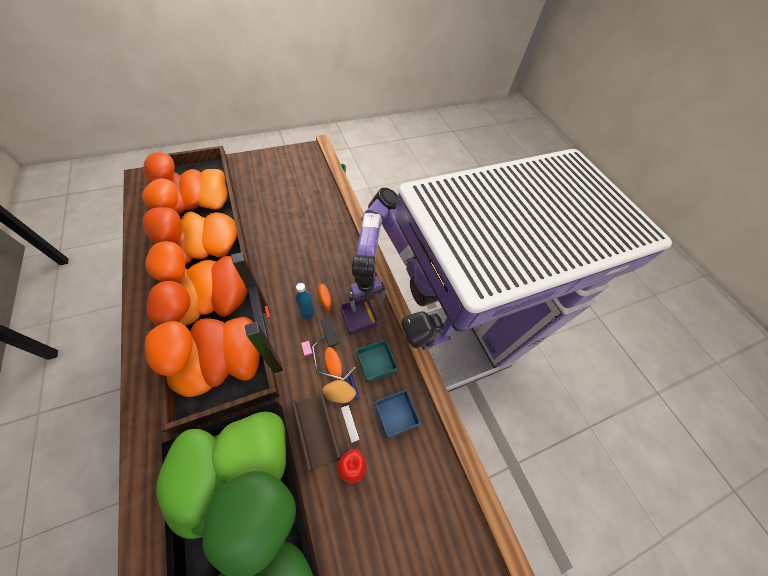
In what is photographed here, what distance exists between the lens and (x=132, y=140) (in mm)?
2845

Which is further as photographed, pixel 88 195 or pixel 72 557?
pixel 88 195

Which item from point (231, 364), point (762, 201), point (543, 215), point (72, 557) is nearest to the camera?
point (543, 215)

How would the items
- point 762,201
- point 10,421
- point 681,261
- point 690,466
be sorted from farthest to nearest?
point 681,261 > point 762,201 > point 690,466 > point 10,421

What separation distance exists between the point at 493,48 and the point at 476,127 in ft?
2.526

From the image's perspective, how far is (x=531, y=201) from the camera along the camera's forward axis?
103.9 centimetres

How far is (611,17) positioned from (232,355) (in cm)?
414.6

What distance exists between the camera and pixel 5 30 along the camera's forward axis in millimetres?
2061

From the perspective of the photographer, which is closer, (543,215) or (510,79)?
(543,215)

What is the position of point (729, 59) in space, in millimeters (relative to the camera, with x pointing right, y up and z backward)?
(2477, 1638, -2282)

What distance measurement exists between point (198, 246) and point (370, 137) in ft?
8.281

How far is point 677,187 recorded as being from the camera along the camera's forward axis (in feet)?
9.113

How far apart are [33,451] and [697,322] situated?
4.402 metres

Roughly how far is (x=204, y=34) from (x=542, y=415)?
3.650 m

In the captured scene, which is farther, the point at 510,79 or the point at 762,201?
the point at 510,79

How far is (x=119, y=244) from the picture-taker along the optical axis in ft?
7.835

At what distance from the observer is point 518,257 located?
0.909 metres

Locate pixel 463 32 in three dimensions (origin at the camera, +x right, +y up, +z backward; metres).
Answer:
(0.781, 2.510, -3.127)

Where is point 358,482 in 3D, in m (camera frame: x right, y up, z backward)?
(-0.081, -0.618, -1.012)

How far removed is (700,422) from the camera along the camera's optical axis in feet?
6.790

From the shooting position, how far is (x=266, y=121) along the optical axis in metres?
3.137

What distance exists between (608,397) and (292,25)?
3654mm

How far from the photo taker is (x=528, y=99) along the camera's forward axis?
3.971 meters
